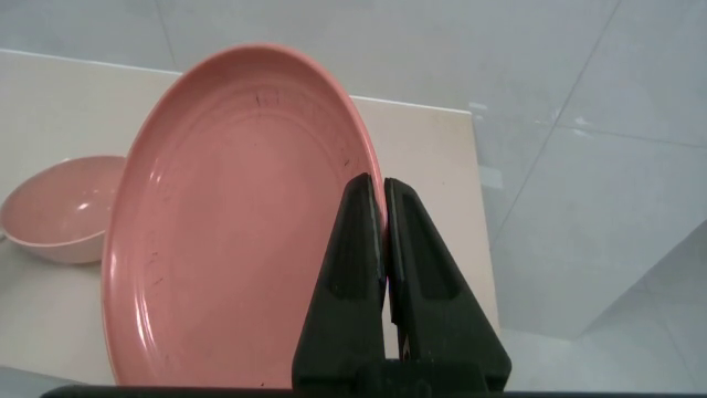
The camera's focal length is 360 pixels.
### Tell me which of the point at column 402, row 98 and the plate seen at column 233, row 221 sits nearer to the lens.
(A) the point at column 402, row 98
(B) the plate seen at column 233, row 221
B

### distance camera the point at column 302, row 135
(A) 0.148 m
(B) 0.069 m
A

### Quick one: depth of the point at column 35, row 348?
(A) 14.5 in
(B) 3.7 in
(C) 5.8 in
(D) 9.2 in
A

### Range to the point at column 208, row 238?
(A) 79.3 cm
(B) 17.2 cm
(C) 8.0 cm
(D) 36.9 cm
B

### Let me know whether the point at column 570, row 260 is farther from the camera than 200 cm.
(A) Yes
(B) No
B

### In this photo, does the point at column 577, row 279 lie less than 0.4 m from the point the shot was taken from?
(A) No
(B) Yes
A

